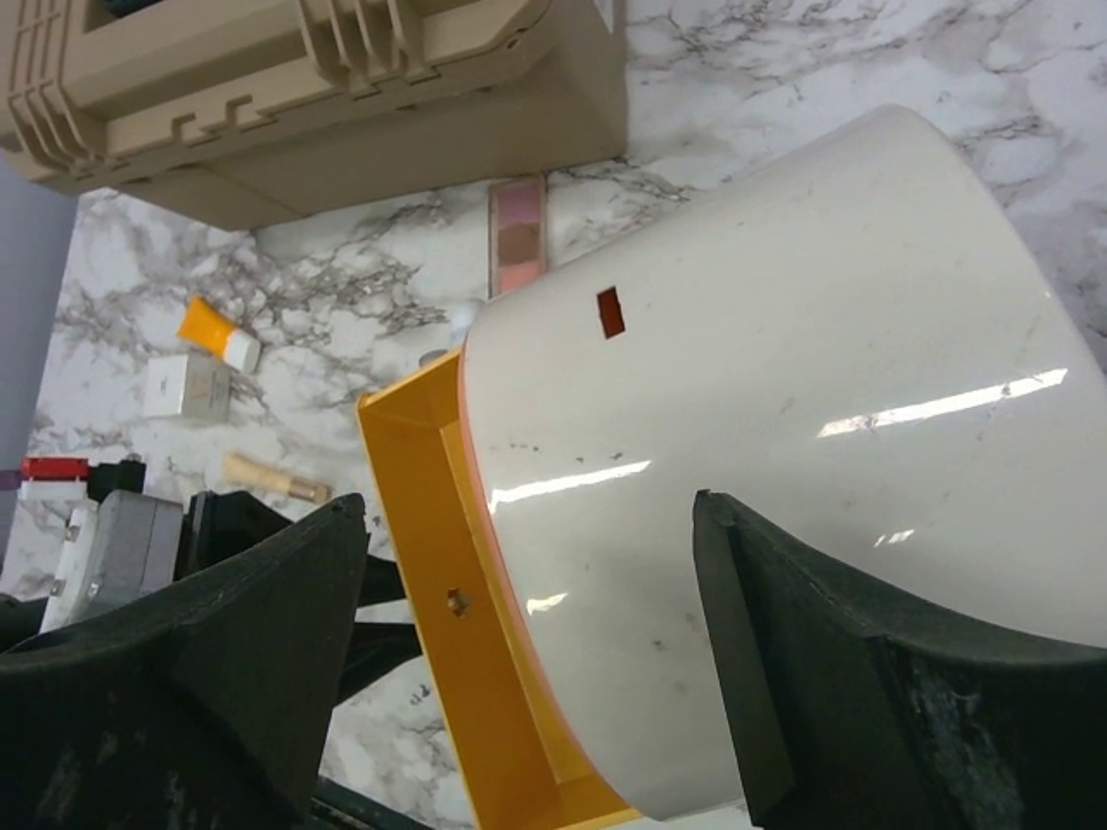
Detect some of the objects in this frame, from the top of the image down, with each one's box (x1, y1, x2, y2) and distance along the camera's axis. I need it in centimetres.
beige plastic toolbox: [0, 0, 626, 228]; 40.3 cm
orange tube: [178, 296, 237, 358]; 64.1 cm
small white box: [144, 354, 230, 422]; 60.1 cm

